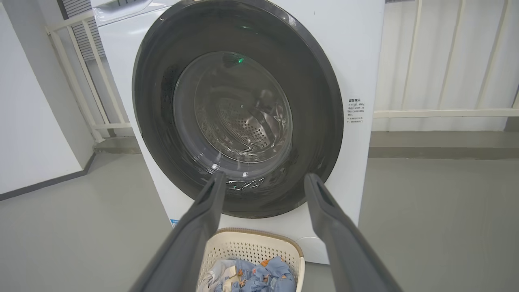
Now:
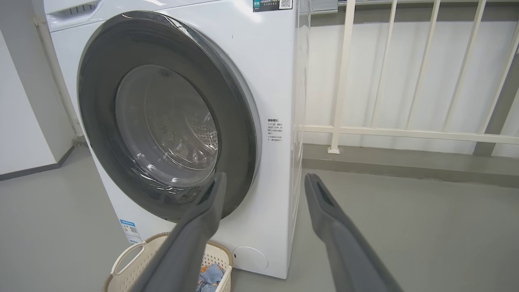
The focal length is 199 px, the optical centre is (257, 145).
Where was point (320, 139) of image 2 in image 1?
hidden
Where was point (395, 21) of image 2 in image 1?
out of view
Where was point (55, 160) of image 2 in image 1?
[81, 167]
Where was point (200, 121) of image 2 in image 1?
[264, 110]
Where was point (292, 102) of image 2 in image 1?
[377, 79]
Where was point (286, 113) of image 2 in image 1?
[369, 91]
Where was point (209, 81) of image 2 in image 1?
[292, 62]
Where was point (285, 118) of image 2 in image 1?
[368, 97]
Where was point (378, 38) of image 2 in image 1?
[404, 17]
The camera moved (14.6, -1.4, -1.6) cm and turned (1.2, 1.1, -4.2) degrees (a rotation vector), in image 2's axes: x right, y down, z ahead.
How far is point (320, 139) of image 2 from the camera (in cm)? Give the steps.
Same point in image 1: hidden, so can't triangulate
Depth by eye ≈ 130.6 cm
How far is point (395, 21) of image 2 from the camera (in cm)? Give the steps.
Same point in image 1: out of view, so can't triangulate
Depth by eye ≈ 97.1 cm
